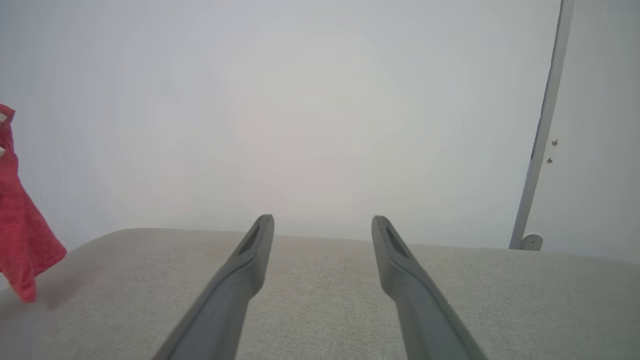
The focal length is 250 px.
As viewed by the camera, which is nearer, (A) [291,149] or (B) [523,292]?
(B) [523,292]

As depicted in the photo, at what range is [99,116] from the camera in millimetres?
628

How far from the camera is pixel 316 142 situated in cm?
53.8

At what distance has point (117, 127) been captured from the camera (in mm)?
629

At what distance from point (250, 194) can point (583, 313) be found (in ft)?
1.978

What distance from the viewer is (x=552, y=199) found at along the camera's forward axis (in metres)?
0.529

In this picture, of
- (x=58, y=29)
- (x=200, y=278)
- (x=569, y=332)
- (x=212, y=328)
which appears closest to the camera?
(x=212, y=328)

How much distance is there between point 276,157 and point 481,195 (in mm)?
444

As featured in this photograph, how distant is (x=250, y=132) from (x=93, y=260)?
0.388 meters

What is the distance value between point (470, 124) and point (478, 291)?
11.88 inches

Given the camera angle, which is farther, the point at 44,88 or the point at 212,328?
the point at 44,88

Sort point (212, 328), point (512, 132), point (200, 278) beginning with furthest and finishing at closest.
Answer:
point (512, 132) > point (200, 278) > point (212, 328)

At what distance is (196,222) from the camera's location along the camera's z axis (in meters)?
0.693

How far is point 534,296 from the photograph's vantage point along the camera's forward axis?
28.0 centimetres

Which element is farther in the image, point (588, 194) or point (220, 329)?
point (588, 194)

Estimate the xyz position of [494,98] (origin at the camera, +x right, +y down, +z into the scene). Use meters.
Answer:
(0.312, -0.145, 0.431)

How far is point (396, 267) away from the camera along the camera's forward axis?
3.09 inches

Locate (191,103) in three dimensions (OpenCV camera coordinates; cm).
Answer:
(-28.9, -17.4, 56.0)

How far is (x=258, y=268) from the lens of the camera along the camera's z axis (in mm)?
85

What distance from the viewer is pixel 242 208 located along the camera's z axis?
646mm

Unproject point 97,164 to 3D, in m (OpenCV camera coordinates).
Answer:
(-0.632, -0.043, 0.691)

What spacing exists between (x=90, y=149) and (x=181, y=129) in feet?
1.053

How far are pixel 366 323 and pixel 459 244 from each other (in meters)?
0.394
